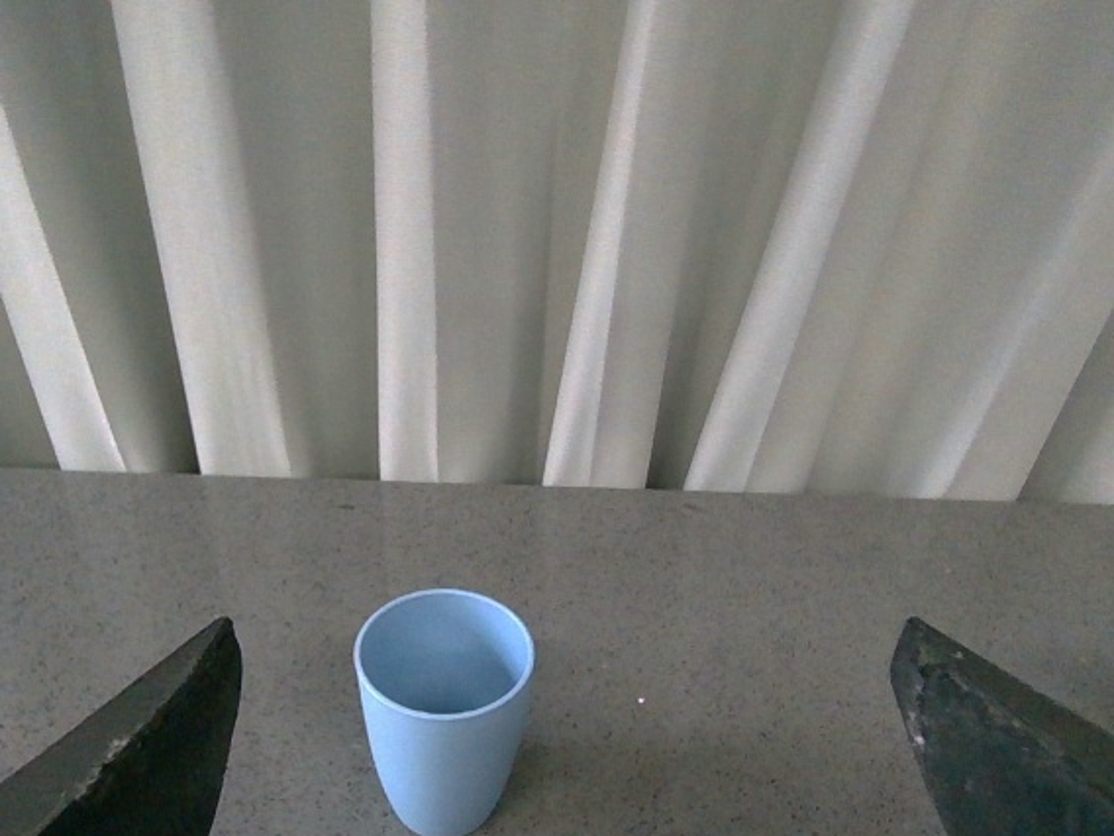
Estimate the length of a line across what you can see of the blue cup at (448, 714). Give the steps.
Real span ≈ 6.9 cm
Opposite edges: (365, 714), (526, 714)
Span in the image = 526 - 365 = 161 px
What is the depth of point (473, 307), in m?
0.570
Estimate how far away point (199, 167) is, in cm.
50.8
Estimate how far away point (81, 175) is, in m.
0.535
